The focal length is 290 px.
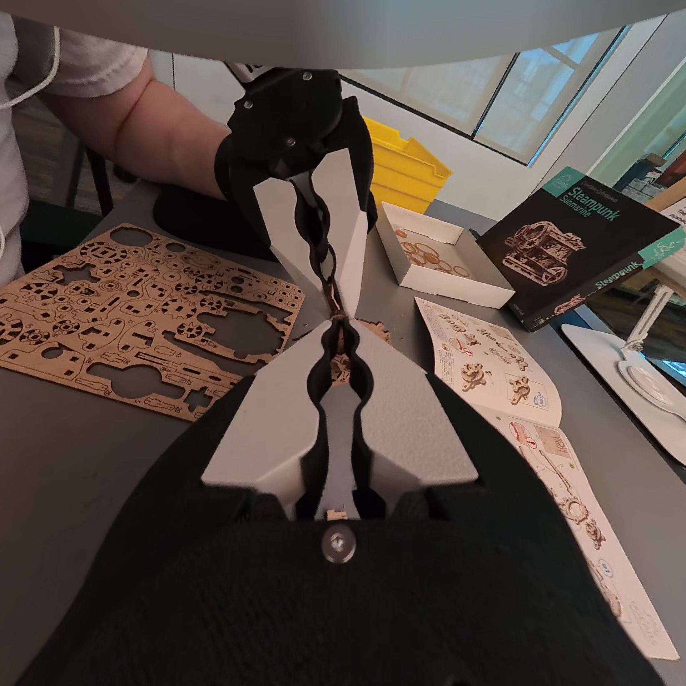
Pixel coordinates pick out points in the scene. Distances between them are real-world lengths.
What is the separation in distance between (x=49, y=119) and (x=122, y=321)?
264.2cm

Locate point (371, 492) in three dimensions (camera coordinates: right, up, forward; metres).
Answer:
(0.017, -0.093, 0.179)

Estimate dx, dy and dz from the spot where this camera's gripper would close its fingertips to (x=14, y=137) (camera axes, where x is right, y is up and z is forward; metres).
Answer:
(-0.222, 0.126, 0.042)

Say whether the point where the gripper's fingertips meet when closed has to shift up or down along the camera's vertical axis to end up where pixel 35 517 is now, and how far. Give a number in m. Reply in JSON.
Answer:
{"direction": "down", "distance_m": 0.089}

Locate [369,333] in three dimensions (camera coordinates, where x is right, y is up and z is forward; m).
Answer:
(0.011, 0.004, 0.116)

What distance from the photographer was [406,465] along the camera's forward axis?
2.64 inches

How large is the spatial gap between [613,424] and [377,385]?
377mm

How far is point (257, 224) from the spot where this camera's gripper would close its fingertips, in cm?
8.1

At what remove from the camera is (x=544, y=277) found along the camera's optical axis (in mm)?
383

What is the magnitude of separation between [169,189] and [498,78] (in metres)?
3.270

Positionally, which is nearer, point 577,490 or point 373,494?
point 373,494

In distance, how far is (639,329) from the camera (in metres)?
0.420

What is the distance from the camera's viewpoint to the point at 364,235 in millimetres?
167

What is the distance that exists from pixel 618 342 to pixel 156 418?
25.53 inches

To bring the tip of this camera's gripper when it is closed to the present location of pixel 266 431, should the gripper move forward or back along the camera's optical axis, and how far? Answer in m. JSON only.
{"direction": "back", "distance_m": 0.077}

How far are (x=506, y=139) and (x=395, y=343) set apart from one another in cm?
344.4

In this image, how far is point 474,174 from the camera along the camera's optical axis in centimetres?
285.0

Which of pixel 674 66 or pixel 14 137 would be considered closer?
pixel 14 137

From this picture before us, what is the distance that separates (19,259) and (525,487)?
1.090 ft

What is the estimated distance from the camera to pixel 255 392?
3.47 inches

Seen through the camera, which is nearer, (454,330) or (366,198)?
(366,198)

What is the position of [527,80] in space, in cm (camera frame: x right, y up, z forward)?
(155.8, 221.6, 243.0)

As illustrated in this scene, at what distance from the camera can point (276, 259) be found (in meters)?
0.311

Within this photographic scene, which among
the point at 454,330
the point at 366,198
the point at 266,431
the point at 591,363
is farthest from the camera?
the point at 591,363

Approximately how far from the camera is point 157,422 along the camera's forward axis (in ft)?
0.545

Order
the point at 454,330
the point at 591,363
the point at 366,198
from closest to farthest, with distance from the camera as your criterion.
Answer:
the point at 366,198, the point at 454,330, the point at 591,363

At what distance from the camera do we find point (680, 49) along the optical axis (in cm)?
208.4
